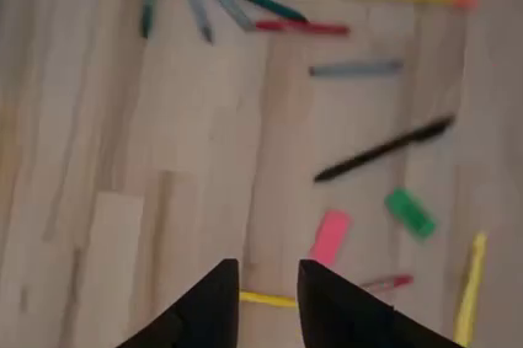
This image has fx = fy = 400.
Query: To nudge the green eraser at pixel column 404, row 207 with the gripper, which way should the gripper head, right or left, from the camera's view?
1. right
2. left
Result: 1
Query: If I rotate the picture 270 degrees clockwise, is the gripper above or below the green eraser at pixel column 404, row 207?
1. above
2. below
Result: 2
